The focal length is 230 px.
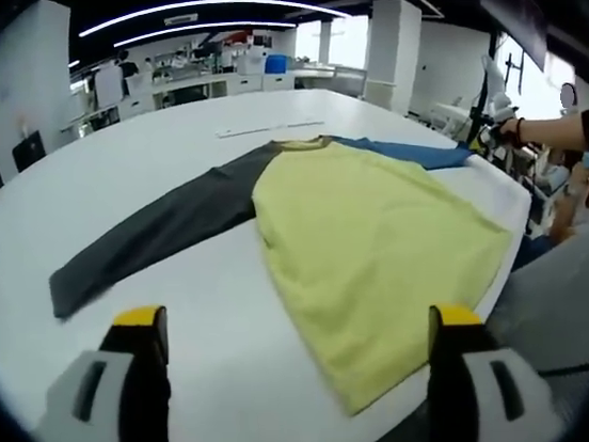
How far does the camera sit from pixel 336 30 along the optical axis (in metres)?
4.540

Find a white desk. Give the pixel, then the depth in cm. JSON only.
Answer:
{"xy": [158, 167], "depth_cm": 37.7}

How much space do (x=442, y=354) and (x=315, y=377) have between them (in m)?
0.107

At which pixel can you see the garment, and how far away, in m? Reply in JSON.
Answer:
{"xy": [370, 231], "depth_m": 0.261}

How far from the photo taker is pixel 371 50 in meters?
3.528

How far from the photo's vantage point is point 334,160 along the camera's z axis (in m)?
0.393

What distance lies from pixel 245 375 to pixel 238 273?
9.9cm

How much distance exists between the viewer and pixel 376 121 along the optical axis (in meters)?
0.676

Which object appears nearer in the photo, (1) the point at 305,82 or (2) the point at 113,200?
(2) the point at 113,200

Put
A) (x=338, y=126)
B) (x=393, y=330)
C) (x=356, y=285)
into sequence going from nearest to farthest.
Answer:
(x=393, y=330) < (x=356, y=285) < (x=338, y=126)

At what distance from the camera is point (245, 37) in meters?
4.924

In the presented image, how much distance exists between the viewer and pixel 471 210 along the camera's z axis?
0.990 feet

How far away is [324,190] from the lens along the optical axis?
0.320 metres

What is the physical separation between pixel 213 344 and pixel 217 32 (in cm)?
734.3

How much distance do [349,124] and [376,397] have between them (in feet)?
2.142

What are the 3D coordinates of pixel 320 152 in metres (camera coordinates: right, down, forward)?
(0.050, -0.132, 0.418)

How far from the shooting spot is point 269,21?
4789mm

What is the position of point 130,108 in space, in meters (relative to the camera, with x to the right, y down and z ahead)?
(-1.615, -1.091, 1.565)

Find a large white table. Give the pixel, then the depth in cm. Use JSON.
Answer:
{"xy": [158, 145], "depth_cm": 46.7}

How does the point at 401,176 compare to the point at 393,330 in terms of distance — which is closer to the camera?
the point at 393,330
